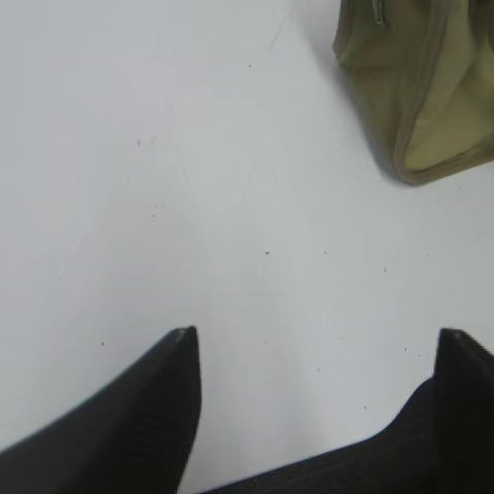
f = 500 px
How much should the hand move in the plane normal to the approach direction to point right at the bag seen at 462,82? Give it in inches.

It's 3.9 inches right and 1.7 inches up.

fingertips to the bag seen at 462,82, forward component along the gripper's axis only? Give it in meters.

0.250 meters.

